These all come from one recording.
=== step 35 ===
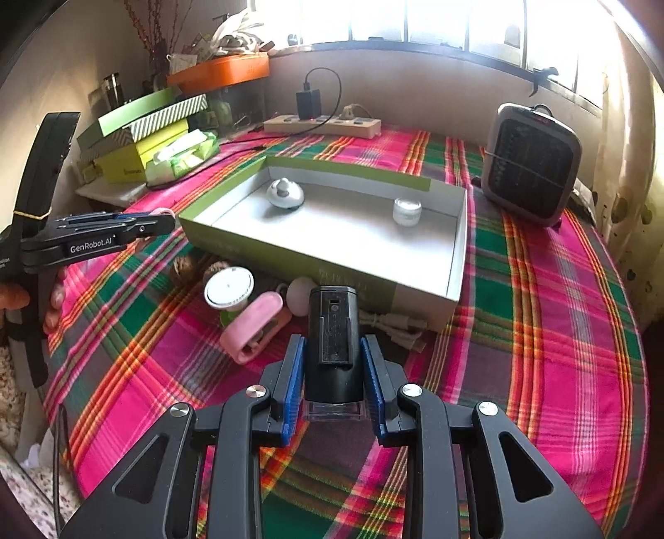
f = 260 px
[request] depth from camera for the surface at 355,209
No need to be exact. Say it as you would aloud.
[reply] Two hundred fifty-five millimetres.
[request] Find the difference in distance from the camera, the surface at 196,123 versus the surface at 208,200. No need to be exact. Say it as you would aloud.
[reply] Three hundred one millimetres.
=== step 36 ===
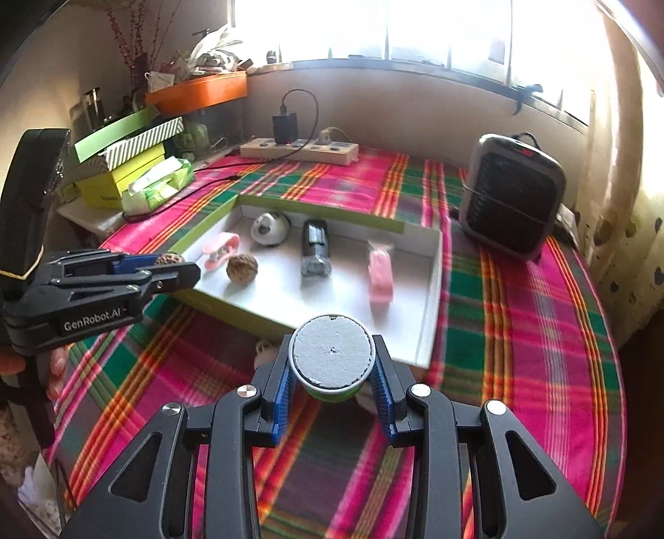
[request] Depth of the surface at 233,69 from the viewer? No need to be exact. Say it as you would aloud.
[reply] Four hundred thirty-six millimetres.
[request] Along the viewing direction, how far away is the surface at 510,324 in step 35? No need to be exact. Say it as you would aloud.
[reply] One hundred fifty-five millimetres.
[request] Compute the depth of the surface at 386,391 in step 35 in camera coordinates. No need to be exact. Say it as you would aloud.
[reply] Seventy-eight millimetres.
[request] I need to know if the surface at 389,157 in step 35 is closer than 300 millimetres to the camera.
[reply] Nope.
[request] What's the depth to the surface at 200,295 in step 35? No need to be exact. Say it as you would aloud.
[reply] One hundred ninety millimetres.
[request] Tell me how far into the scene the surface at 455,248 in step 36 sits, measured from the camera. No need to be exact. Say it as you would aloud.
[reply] Two hundred sixty-nine millimetres.
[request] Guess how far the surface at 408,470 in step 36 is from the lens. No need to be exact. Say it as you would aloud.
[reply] One hundred twenty-one millimetres.
